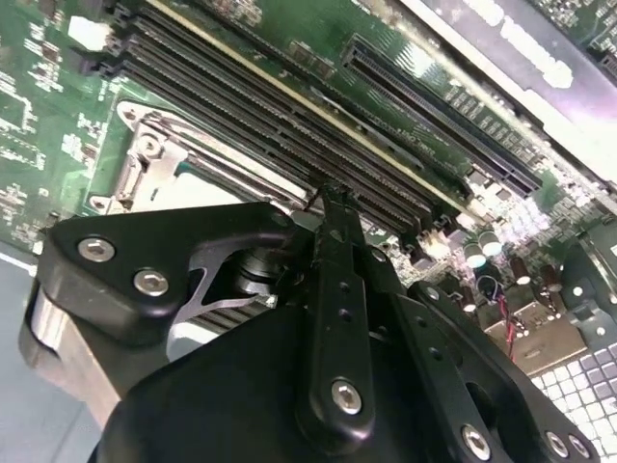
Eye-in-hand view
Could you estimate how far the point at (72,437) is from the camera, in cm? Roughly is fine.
17 centimetres
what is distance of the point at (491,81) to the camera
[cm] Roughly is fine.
7 centimetres
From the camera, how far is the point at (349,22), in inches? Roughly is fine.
5 inches
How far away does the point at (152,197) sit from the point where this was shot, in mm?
170 millimetres
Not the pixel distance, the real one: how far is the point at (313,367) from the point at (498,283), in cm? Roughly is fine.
14 centimetres
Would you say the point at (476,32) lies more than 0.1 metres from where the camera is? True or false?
False
